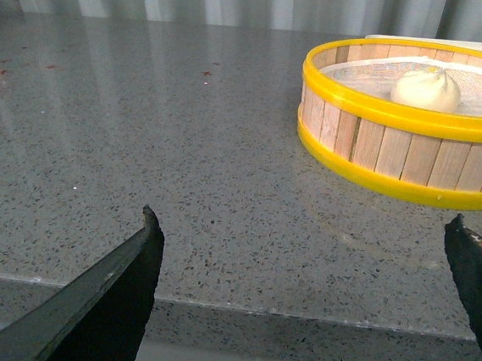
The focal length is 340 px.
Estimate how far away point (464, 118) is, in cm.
20.0
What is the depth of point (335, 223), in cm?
21.4
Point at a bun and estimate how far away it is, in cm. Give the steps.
Pixel: (425, 89)
Opposite edges: (396, 81), (460, 94)
Span in pixels = √((460 − 396)² + (94 − 81)²) = 65 px
True span ≈ 5.4 cm
Depth = focal length × true span ÷ span in pixels = 340 × 5.4 ÷ 65 = 28.2 cm
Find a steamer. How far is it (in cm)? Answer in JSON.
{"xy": [423, 128], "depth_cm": 20.6}
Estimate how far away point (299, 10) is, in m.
0.733
